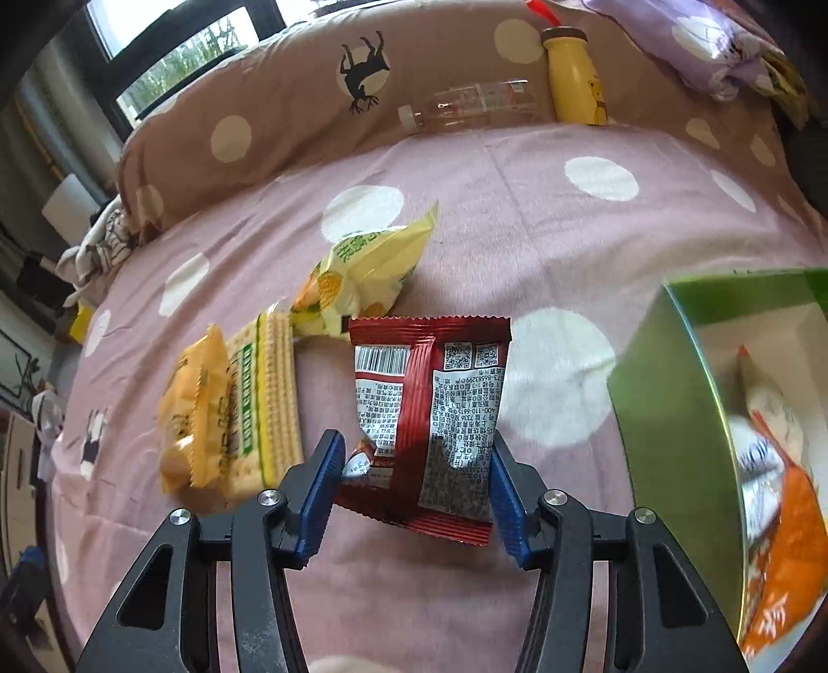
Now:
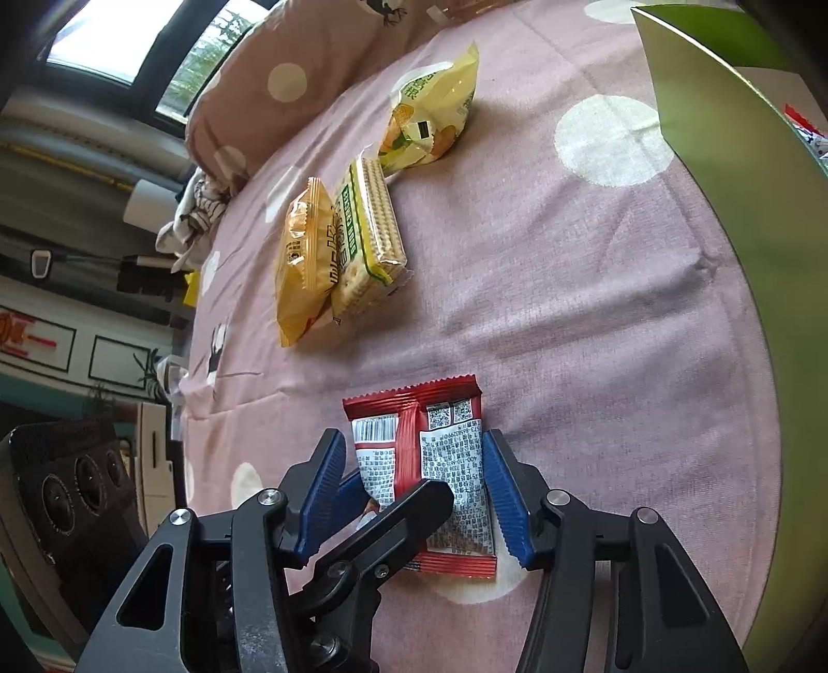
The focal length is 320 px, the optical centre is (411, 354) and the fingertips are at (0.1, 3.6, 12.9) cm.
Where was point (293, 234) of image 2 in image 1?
[182, 403]
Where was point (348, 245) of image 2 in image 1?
[241, 430]
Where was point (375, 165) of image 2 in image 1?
[285, 325]
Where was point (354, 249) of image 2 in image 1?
[249, 444]
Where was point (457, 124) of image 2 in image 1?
[385, 302]
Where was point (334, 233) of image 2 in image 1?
[227, 407]
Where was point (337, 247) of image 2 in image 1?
[229, 425]
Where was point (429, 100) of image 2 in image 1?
[362, 268]
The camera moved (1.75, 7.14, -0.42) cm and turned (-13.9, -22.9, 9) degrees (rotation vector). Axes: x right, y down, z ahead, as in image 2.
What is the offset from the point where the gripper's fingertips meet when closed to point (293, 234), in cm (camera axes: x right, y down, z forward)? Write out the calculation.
Match in image 1: (182, 403)
Lens distortion: too large to triangulate
Depth by eye ≈ 17.1 cm
Right of the camera ≈ -7.0 cm
Down from the camera ≈ -7.1 cm
Offset = (right, down, depth) - fingertips = (-7.0, -7.1, 17.1) - (0.1, 3.6, 12.9) = (-7.1, -10.7, 4.2) cm
Between the fingers? no
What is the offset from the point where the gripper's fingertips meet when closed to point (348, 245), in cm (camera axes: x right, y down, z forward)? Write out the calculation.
Match in image 1: (241, 430)
Lens distortion: too large to triangulate
Depth by eye ≈ 17.5 cm
Right of the camera ≈ -3.7 cm
Down from the camera ≈ -6.3 cm
Offset = (right, down, depth) - fingertips = (-3.7, -6.3, 17.5) - (0.1, 3.6, 12.9) = (-3.8, -9.9, 4.6) cm
Between the fingers? no
